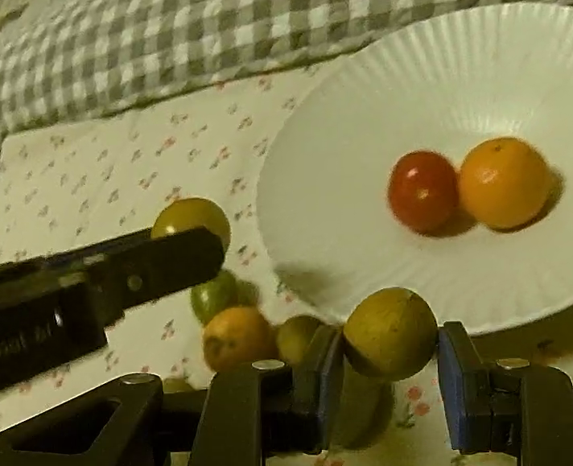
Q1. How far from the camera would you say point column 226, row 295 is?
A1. It's 28.9 centimeters away.

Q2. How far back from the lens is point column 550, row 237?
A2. The camera is 22.6 centimeters from point column 550, row 237.

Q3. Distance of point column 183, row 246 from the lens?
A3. 17.4 centimeters or so.

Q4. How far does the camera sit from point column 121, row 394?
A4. 9.1 centimeters from the camera.

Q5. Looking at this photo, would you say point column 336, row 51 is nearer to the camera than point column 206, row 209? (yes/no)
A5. no

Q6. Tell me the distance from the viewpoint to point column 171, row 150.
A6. Its depth is about 43.1 centimeters.

